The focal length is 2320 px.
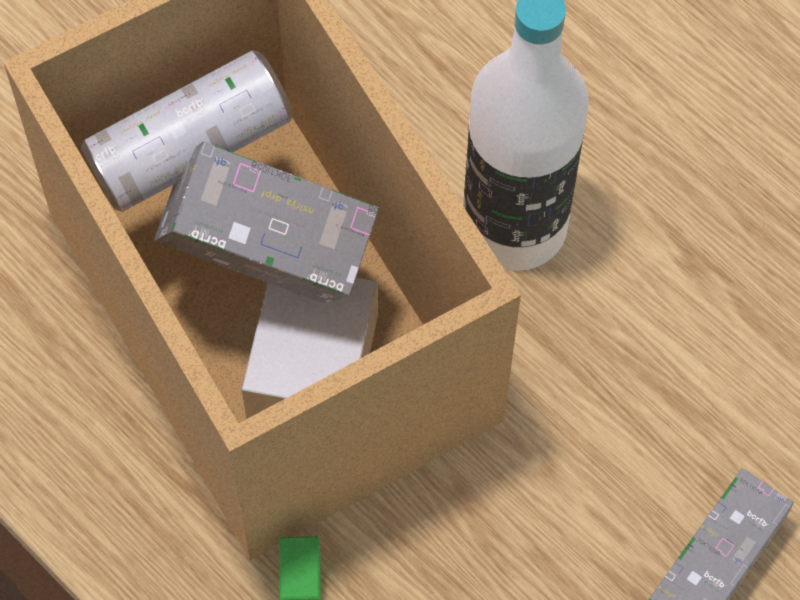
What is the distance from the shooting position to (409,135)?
1.442 m

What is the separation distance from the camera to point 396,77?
67.24 inches

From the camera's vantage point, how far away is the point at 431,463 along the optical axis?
1590mm

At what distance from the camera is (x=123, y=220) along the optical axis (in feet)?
5.438

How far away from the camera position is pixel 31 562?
219.9 cm

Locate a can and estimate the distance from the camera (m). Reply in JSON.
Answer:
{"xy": [182, 125], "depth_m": 1.498}

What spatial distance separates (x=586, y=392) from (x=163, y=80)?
0.362 meters

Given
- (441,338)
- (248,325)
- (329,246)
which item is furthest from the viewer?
(248,325)

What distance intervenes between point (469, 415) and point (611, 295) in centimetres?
15.9

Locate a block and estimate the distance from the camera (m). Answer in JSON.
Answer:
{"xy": [300, 568], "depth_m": 1.517}

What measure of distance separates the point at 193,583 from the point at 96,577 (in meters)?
0.065

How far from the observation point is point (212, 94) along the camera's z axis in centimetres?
150.2

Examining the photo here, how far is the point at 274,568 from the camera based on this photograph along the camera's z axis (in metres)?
1.560

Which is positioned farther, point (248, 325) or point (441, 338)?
point (248, 325)

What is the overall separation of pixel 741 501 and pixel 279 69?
442mm

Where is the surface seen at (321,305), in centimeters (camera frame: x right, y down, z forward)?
(-5.3, 0.4, 156.6)

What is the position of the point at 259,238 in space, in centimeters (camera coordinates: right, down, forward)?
(-9.0, -3.9, 147.9)

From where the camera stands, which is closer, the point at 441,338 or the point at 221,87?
the point at 441,338

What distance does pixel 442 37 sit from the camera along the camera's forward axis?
1.722 metres
